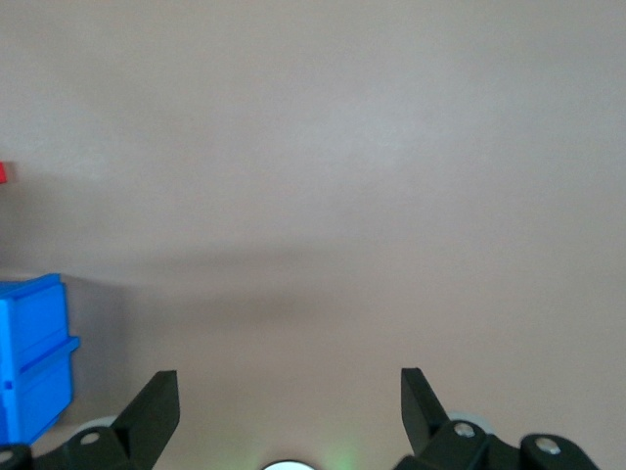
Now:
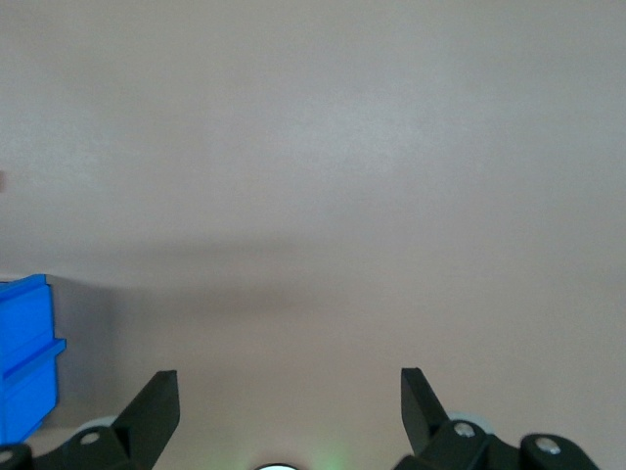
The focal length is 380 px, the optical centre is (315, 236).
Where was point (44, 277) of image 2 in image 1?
[58, 276]
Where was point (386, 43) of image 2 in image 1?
[388, 37]
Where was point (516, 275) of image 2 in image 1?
[526, 267]
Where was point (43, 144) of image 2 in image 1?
[55, 147]
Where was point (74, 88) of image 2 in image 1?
[84, 92]
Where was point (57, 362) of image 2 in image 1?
[71, 360]
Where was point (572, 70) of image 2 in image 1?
[578, 57]
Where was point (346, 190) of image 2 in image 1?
[351, 185]
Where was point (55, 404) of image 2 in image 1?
[70, 400]
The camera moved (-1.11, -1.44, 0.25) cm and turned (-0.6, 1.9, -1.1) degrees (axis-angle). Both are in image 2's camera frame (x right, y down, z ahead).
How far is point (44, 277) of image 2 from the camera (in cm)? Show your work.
Match in image 1: (58, 276)
Lens distortion: small
Corrected for the turn = (58, 276) rotated by (0.6, -1.9, 1.1) degrees = (39, 268)
Parallax in y = 268 − 277 = -9 px, too small to triangulate
Depth by eye ≈ 64.3 cm
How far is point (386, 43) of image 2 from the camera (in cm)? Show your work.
Match in image 1: (388, 37)
Lens distortion: small
Corrected for the turn = (388, 37) rotated by (0.6, -1.9, 1.1) degrees = (379, 34)
Parallax in y = 34 − 43 = -9 px, too small to triangulate
Depth by eye ≈ 60.2 cm
